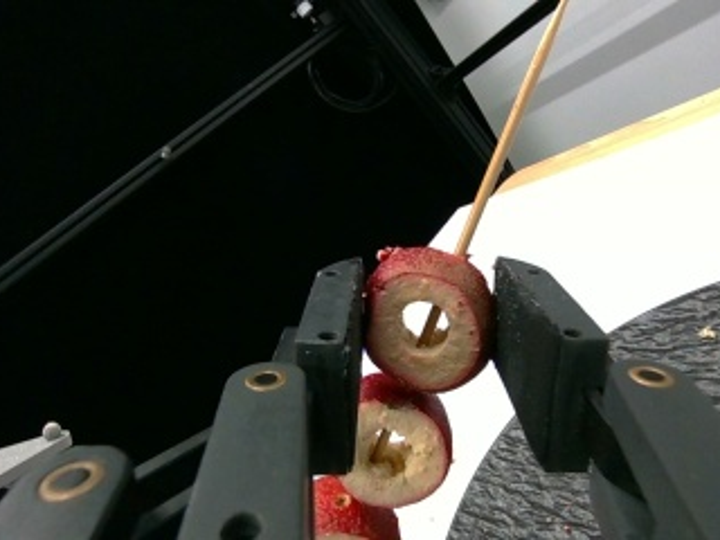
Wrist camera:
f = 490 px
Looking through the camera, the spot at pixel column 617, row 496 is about 6.2 cm away.
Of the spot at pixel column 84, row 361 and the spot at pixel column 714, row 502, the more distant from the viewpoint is the spot at pixel column 84, row 361.
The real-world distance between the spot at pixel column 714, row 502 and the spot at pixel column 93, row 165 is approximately 132.8 cm.
